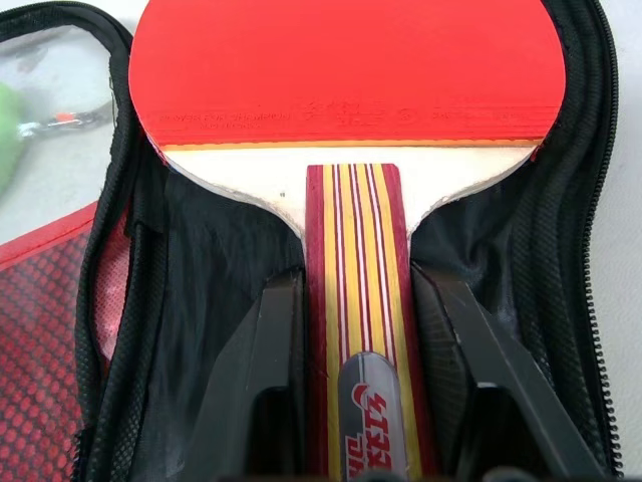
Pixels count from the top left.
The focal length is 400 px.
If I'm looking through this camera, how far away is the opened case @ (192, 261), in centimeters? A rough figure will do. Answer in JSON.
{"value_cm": 12}
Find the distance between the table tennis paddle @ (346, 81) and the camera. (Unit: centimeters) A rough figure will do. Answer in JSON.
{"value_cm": 12}
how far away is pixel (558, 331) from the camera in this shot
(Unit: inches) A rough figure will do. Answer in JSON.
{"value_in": 4}
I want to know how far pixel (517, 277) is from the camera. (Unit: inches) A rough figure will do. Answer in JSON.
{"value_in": 4}
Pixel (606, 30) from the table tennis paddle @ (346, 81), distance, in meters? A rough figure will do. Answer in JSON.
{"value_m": 0.10}
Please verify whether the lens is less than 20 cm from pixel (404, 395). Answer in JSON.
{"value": true}
